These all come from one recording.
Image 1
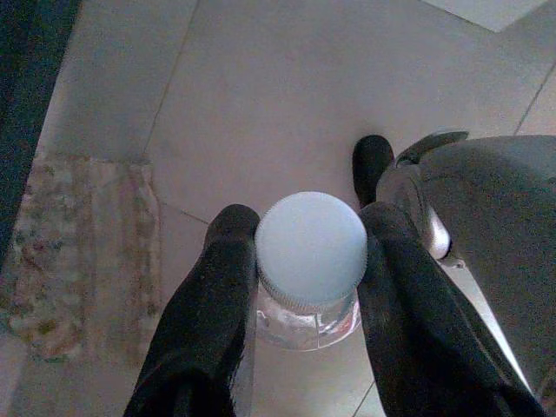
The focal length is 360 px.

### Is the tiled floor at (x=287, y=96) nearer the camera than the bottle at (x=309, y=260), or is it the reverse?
The bottle.

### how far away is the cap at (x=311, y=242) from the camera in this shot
About 3.3 inches.

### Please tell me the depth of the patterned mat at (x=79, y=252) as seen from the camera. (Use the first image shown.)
About 25.0 inches.

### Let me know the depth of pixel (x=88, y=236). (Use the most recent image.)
About 24.9 inches.

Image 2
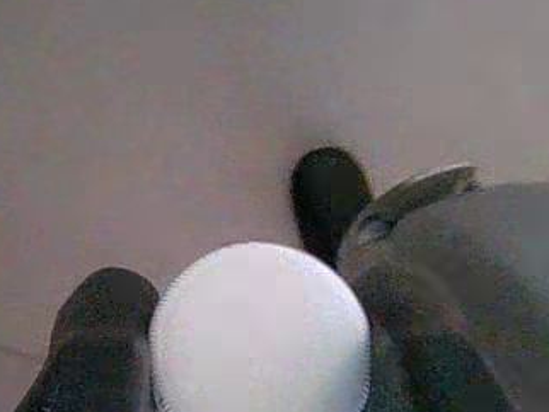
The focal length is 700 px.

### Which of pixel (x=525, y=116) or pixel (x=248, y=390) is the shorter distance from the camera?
Pixel (x=248, y=390).

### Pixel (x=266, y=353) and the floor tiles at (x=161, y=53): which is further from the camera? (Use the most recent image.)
The floor tiles at (x=161, y=53).

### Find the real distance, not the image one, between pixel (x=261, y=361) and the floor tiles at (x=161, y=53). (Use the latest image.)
About 22.3 inches.

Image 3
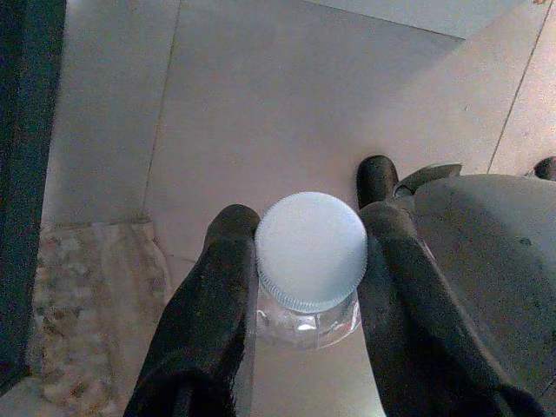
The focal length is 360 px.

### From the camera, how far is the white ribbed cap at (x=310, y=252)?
About 3.3 inches.

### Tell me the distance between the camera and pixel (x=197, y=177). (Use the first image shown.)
About 24.7 inches.

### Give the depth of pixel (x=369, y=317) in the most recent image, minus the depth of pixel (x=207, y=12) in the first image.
-19.8 inches.

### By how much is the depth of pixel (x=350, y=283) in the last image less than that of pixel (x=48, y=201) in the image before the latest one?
21.4 inches.

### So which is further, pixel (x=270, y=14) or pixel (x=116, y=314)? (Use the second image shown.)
Pixel (x=270, y=14).

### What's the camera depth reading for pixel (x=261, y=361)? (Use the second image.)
About 3.2 inches.

